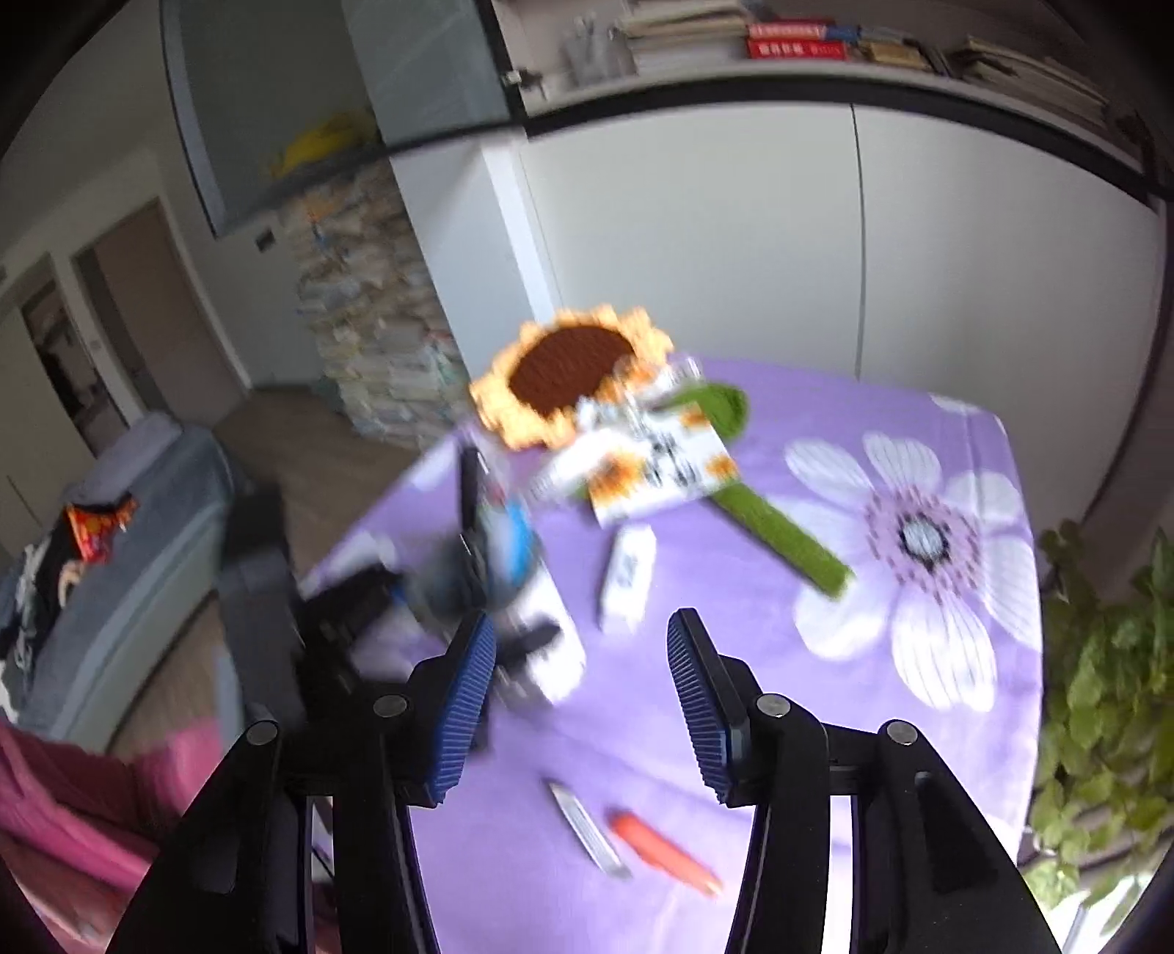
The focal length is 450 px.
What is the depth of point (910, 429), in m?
0.337
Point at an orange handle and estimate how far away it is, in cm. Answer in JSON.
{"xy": [625, 826], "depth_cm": 18.2}
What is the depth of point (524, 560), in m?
0.190
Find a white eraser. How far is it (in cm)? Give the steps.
Position in the image: (633, 551)
Edges: (607, 573), (650, 583)
Span in pixels = sqrt((650 - 607)^2 + (583 - 573)^2) = 44 px
True span: about 2.9 cm
Depth = focal length * true span / span in pixels = 450 * 2.9 / 44 = 29.7 cm
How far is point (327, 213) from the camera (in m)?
0.921
